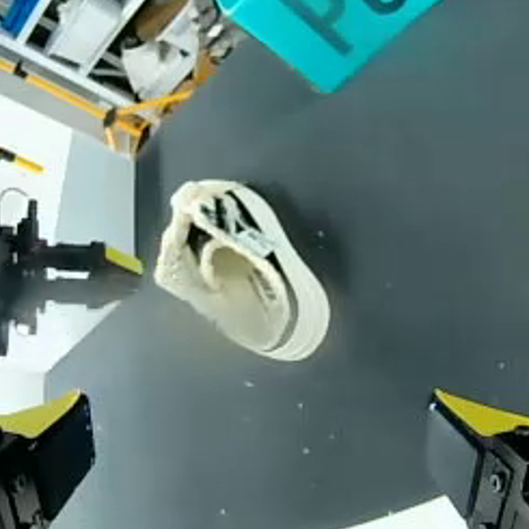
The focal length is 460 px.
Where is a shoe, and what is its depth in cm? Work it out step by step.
Pixel: (227, 258)
Endpoints: (210, 318), (279, 224)
Span in the image = √((279 - 210)² + (318 - 224)²) = 117 px
Real span ≈ 11.1 cm
Depth = focal length · real span / span in the image = 460 · 11.1 / 117 = 43.6 cm
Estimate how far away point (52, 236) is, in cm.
60.8
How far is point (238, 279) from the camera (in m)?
0.41
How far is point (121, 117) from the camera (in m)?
2.31
